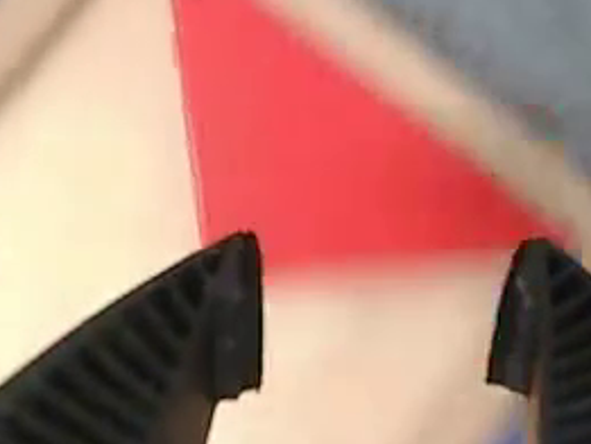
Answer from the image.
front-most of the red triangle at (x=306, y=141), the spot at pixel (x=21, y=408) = the spot at pixel (x=21, y=408)
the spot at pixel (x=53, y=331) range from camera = 0.20 meters
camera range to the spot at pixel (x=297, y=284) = 0.20 meters
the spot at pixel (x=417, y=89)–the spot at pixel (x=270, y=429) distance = 0.07 meters
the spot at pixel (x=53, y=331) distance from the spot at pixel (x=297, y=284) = 0.05 meters
